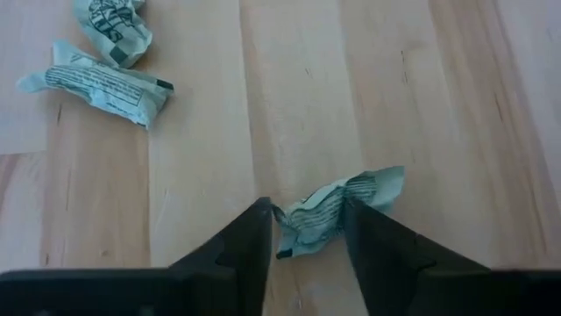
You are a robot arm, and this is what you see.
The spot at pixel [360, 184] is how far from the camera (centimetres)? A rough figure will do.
Somewhere near 11 cm.

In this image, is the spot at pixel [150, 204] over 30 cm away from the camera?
Nope

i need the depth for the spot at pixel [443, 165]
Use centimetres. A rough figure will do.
It's 12 cm away.

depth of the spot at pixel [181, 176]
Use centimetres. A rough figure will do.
That's 12 cm.

